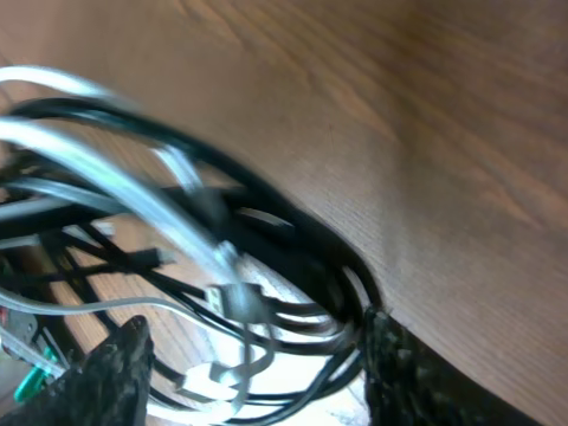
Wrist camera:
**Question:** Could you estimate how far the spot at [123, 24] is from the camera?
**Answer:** 437 mm from the camera.

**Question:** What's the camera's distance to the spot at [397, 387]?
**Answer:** Somewhere near 78 mm.

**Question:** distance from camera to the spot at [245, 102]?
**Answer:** 361 mm.

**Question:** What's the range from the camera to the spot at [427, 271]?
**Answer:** Roughly 288 mm from the viewpoint.

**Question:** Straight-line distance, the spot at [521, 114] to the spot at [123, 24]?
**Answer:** Looks like 417 mm.

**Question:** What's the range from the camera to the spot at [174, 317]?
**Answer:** Around 377 mm.

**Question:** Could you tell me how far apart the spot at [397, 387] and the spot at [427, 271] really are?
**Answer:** Just about 226 mm.

